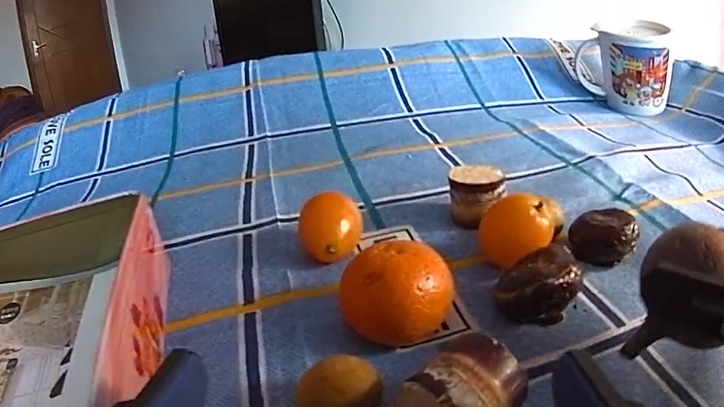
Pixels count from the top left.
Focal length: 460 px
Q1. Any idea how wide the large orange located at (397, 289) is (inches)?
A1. Just about 1.8 inches.

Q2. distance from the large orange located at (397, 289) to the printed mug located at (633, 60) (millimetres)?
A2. Straight line: 402 millimetres.

